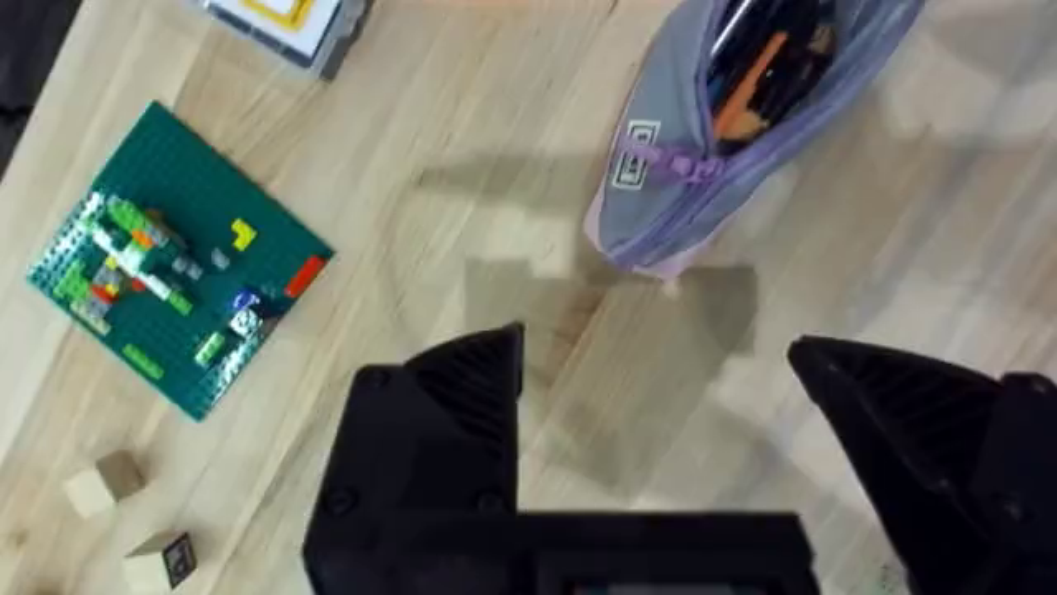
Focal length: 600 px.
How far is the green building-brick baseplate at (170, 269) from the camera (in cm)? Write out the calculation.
Actual size ≈ 15.7 cm
Opposite edges: (107, 345), (246, 179)
Size in pixels = √((246 − 107)² + (345 − 179)²) = 217 px
Distance = focal length × actual size / size in pixels = 600 × 15.7 / 217 = 43.4 cm
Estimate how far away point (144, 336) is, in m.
0.43
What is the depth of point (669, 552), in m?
0.10
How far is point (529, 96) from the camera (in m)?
0.40
